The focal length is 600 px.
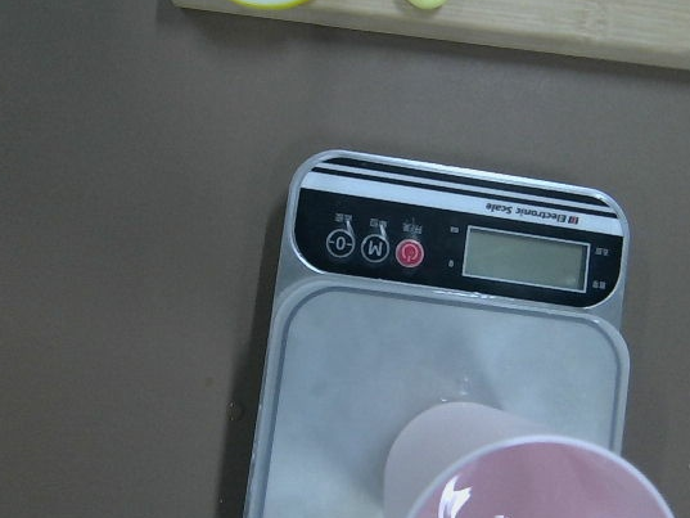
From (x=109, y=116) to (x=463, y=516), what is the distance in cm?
22.1

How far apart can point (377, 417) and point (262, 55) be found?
6.49 inches

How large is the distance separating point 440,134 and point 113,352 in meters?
0.175

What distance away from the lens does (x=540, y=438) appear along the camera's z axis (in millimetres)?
190

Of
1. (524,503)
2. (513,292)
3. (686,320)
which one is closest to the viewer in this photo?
(524,503)

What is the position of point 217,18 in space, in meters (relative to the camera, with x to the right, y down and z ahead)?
(-0.057, -0.108, 0.268)

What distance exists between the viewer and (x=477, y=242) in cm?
25.3

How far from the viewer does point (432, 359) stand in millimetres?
234

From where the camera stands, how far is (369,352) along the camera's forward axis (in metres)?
0.232

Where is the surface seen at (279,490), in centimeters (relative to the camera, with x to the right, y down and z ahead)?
(-2.5, 8.8, 22.8)

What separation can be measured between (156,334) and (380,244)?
0.105 meters

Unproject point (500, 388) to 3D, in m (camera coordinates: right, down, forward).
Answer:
(0.061, 0.051, 0.236)

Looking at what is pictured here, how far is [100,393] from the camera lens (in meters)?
0.258

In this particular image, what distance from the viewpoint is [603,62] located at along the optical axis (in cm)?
28.4

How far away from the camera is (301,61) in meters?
0.271

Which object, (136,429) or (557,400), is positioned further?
(136,429)

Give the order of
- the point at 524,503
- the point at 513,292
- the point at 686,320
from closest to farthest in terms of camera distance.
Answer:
1. the point at 524,503
2. the point at 513,292
3. the point at 686,320

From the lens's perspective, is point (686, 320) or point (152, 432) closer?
point (152, 432)

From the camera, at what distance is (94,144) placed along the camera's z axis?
0.858 ft

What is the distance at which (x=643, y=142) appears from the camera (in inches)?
11.20

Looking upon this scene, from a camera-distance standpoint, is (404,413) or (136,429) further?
(136,429)

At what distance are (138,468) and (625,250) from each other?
23.1 cm

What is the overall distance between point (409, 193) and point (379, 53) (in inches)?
2.81
